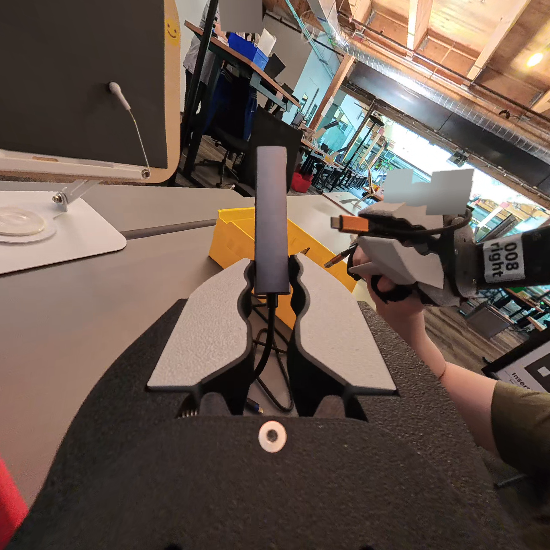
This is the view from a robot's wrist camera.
<question>Estimate how far from the lens the hub near [271, 220] is. I need it in mm.</question>
<answer>149 mm.</answer>
<question>What's the spatial distance between the plug near [351, 223] and the hub near [271, 220]? I need it in mm.</question>
<answer>53 mm.</answer>
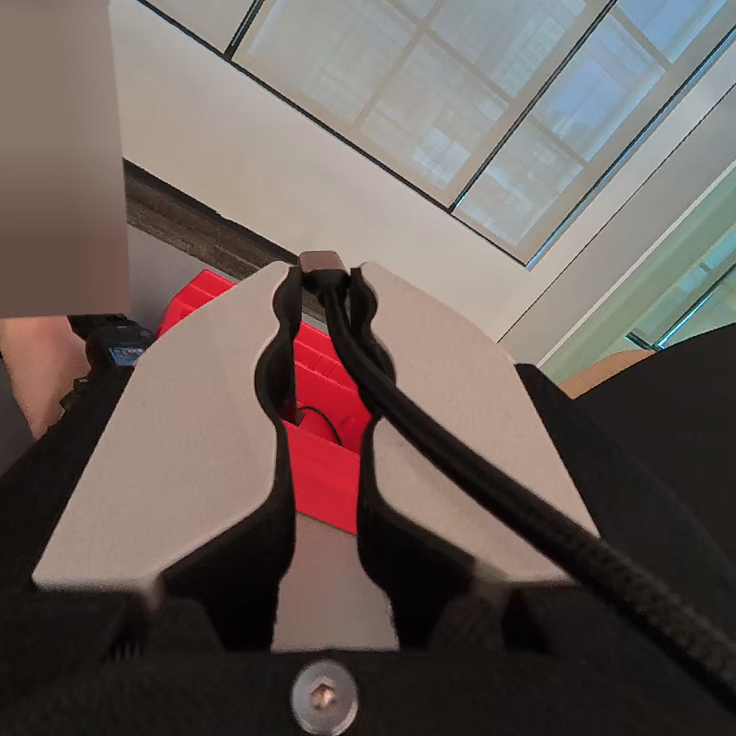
<question>Estimate how far from the lens point [634, 127] is. I need it in mm.</question>
<answer>3368 mm.</answer>
<question>What's the spatial distance between point [387, 152] and point [686, 451]? I need it in mm.</question>
<answer>2924 mm.</answer>
